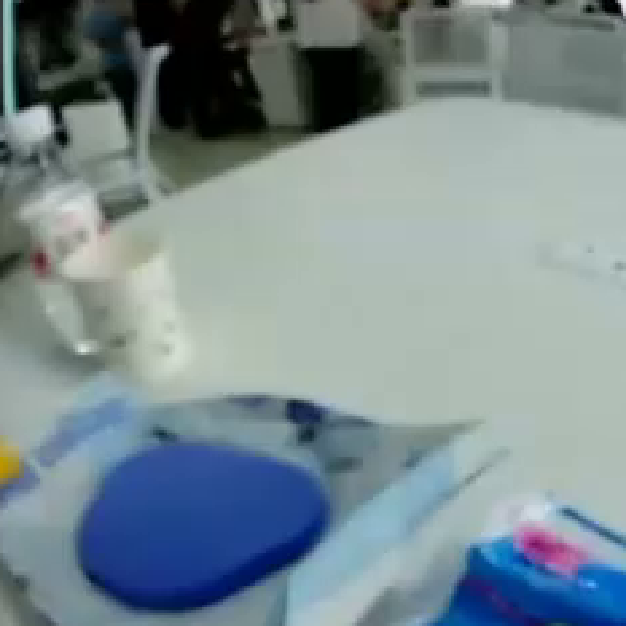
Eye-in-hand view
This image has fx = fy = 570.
Not the length, the width: how wide is the paper cup at (116, 278)? Use a full sentence.
Measured across, the paper cup at (116, 278) comes to 5.7 centimeters.

Please tell me the depth of the paper cup at (116, 278) as seen from the camera. Use a full sentence.
Along the camera's viewing axis, the paper cup at (116, 278) is 30.3 centimeters out.

